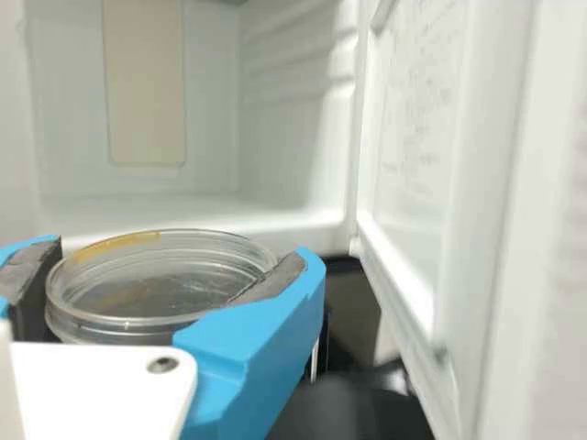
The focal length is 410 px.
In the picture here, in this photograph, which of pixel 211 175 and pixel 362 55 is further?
pixel 211 175

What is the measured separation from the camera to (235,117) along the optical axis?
1.885 ft

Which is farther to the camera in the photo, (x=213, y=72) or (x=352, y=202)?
(x=213, y=72)

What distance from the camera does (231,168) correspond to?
1.921ft

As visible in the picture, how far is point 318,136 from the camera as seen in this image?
0.430m

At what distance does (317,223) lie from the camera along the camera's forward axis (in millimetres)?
393

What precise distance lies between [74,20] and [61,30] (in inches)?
0.73

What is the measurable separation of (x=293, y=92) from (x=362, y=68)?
11.3 centimetres

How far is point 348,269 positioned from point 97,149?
0.342m

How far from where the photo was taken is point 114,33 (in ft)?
1.622

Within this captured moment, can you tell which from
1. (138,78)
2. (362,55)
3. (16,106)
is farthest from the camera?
(138,78)

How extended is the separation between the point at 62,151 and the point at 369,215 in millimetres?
375

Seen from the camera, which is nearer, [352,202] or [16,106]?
[16,106]

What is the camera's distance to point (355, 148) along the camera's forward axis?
0.389 meters

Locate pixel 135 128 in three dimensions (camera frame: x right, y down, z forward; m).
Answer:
(-0.199, -0.114, 0.522)

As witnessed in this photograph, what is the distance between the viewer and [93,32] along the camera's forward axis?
0.485 meters

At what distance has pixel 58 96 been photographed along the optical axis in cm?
48.5

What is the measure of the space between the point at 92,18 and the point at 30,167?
0.292 m

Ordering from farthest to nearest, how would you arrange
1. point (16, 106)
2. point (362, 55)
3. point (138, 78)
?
point (138, 78), point (362, 55), point (16, 106)

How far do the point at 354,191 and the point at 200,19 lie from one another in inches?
12.76

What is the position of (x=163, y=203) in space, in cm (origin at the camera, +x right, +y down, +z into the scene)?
(-16.0, -1.9, 51.2)

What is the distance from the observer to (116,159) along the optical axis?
521mm

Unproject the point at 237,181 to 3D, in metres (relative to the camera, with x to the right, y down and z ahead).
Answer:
(-0.081, -0.055, 0.596)
